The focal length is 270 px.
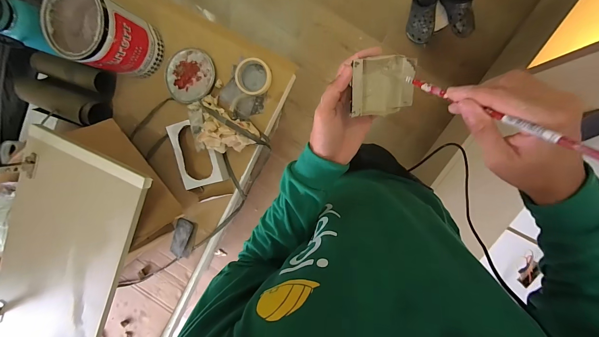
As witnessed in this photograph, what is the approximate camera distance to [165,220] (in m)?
0.675

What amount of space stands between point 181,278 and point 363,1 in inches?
60.01

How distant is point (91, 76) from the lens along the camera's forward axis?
2.505 ft

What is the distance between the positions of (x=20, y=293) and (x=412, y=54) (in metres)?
1.737

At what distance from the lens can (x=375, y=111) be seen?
0.385 meters

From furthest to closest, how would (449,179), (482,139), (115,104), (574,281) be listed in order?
(449,179) → (115,104) → (574,281) → (482,139)

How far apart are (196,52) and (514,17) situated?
132.5 centimetres

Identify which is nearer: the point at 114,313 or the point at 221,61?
the point at 221,61

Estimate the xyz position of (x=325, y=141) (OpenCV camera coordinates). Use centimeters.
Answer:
(3.4, -3.5, 35.0)

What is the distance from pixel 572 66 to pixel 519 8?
2.488 ft

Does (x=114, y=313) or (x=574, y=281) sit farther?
(x=114, y=313)

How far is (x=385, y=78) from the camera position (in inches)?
14.51

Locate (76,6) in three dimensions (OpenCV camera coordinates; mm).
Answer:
(-544, -396, 659)

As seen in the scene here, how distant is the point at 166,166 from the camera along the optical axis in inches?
31.71

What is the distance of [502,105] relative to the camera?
23.9cm

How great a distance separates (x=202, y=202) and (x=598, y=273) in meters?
0.793

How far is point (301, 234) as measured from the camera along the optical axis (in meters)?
0.422

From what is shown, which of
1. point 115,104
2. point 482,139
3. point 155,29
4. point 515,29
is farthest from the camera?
point 515,29

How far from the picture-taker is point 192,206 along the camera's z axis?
0.796 m

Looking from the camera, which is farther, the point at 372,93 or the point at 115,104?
the point at 115,104

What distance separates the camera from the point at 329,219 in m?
0.400

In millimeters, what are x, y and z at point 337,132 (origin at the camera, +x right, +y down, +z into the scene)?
(50, -47, 351)

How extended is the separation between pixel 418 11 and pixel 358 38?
33.7cm
